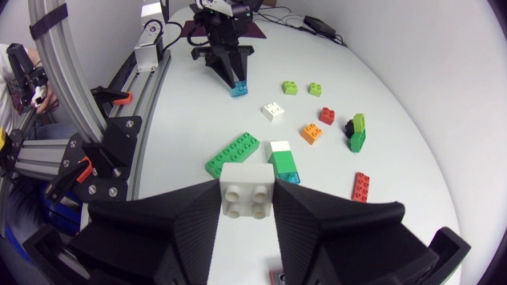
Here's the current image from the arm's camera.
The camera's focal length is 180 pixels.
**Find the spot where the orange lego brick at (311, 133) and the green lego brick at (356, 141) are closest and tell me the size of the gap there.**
69 mm

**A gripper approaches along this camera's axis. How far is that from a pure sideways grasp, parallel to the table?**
52 deg

